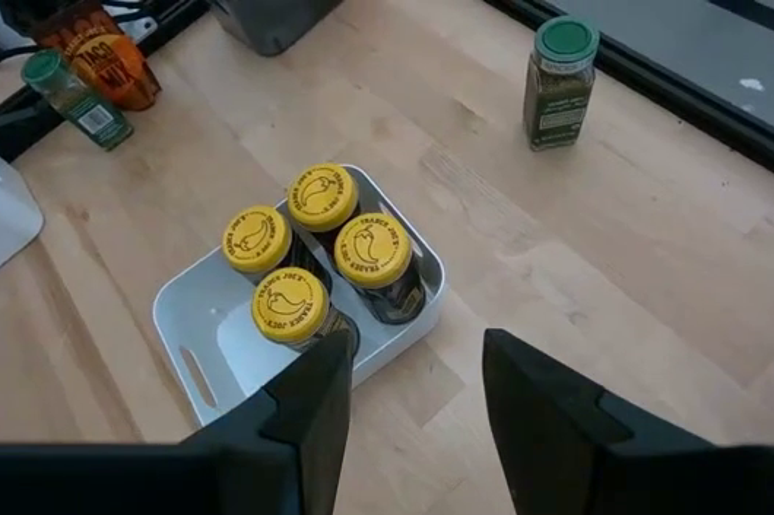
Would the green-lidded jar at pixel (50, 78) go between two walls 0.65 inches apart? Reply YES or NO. NO
